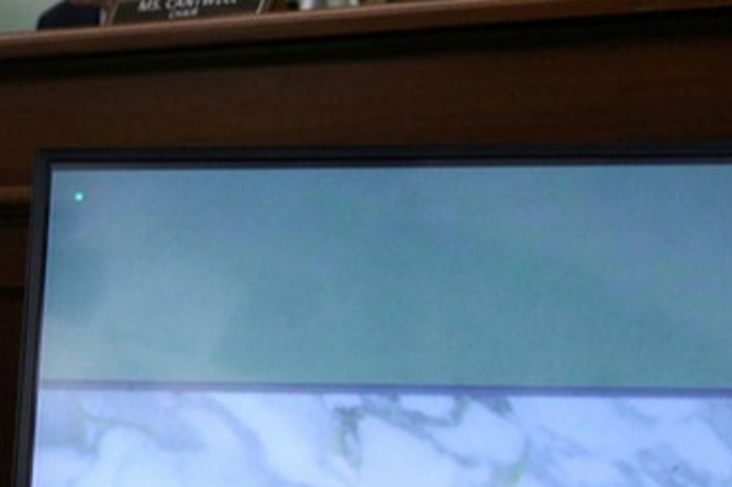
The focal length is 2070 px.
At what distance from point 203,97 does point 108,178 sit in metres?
0.78

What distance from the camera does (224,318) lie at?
1351 mm

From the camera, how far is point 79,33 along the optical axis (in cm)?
219

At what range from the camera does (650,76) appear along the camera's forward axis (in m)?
1.90

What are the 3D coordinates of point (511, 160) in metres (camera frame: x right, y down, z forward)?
(0.09, -0.05, 1.32)

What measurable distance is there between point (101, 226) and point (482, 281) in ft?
0.86

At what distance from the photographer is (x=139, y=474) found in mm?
1343

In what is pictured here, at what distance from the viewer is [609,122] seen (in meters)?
1.92

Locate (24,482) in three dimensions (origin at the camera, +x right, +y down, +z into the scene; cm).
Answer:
(-22, 16, 135)

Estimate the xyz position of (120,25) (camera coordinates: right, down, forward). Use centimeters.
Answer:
(-26, -23, 218)

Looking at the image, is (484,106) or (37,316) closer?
(37,316)

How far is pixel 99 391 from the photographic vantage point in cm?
136

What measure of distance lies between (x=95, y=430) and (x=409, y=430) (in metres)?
0.21

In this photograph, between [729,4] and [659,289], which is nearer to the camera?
[659,289]

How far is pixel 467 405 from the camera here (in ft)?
4.24

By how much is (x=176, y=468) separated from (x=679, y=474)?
324 mm

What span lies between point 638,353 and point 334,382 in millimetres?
194

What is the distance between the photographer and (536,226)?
131cm

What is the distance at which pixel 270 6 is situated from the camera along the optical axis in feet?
8.13

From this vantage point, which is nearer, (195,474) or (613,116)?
(195,474)

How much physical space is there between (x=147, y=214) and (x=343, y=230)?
0.44 ft
